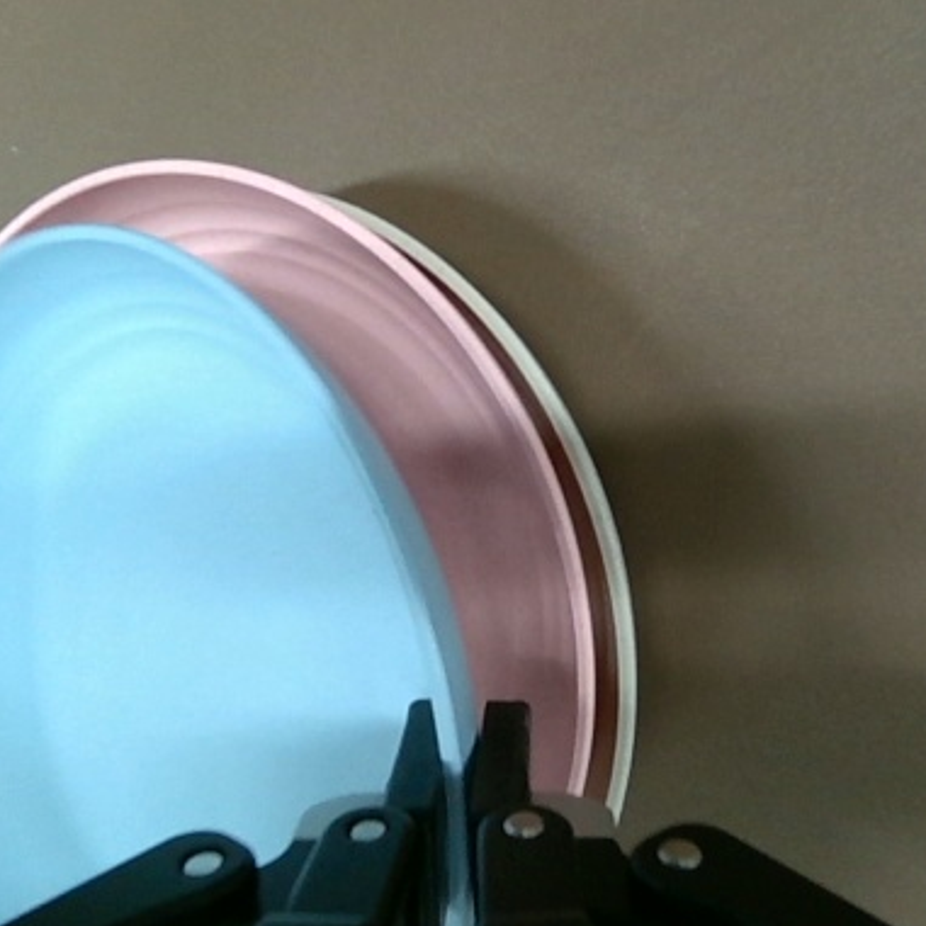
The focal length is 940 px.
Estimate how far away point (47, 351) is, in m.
0.186
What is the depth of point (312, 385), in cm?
15.6
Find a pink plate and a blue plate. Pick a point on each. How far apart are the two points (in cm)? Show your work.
Pink plate: at (472, 426), depth ≈ 18.0 cm
Blue plate: at (149, 613), depth ≈ 19.8 cm
Difference across the image ≈ 8.0 cm
Depth difference = 19.8 - 18.0 = 1.8 cm
Straight-line distance = sqrt(difference across the image^2 + depth difference^2) = sqrt(8.0^2 + 1.8^2) = 8.2 cm
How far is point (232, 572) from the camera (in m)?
0.188
